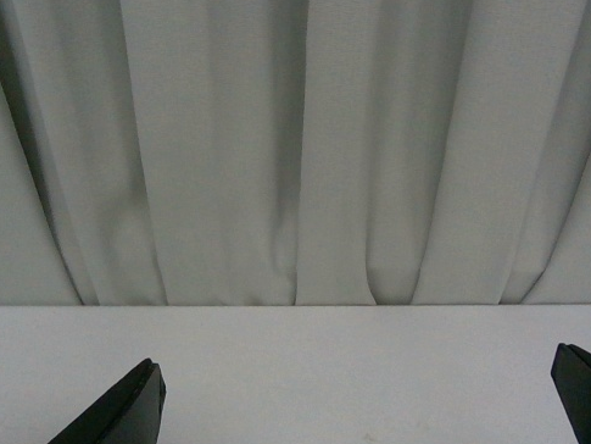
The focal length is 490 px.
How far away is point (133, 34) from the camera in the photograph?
1.230 feet

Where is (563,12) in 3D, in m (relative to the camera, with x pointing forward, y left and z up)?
(0.358, -0.194, 0.151)

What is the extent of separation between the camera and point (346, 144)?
1.363ft

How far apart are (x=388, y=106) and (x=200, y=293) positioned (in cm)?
27.7

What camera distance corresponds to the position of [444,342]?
484 millimetres

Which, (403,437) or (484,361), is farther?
(484,361)

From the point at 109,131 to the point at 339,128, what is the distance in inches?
8.12

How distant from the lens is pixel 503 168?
1.382ft

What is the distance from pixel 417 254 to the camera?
19.68 inches

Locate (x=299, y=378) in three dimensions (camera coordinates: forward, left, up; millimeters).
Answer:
(444, -3, -146)

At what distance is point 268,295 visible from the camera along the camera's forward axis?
20.94 inches

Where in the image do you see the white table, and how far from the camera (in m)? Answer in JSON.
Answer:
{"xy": [334, 408], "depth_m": 0.413}

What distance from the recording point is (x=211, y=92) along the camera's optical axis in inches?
15.88

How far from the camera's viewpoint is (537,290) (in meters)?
0.520

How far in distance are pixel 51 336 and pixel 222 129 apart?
0.942ft

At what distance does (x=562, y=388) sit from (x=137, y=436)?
84 mm

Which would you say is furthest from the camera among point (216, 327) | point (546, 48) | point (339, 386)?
point (216, 327)

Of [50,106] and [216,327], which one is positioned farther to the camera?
[216,327]
